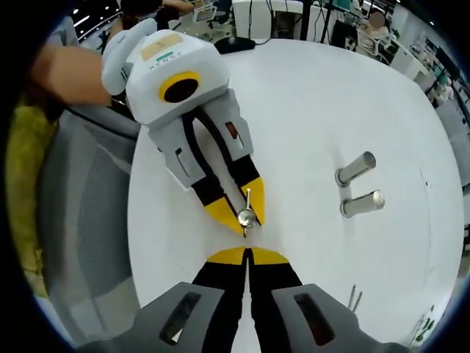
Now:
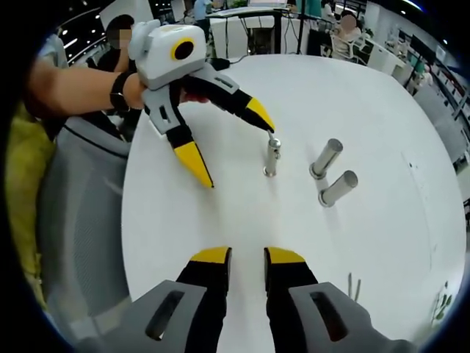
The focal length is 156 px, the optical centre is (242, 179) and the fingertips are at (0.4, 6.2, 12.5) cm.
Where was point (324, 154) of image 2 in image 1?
[355, 166]
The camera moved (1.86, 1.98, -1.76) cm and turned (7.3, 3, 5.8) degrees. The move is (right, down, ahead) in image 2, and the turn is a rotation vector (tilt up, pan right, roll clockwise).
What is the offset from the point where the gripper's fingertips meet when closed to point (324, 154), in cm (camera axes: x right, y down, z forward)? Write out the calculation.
In image 1: (355, 166)
Lens distortion: too large to triangulate
Estimated depth: about 16.2 cm
Right of the camera: about 9.5 cm
Down from the camera: about -2.9 cm
From the fingertips = (right, down, depth) - fingertips = (9.5, -2.9, 16.2) - (0.4, 6.2, 12.5) = (9.1, -9.1, 3.7) cm
Would closing now pinch that exact spot? no
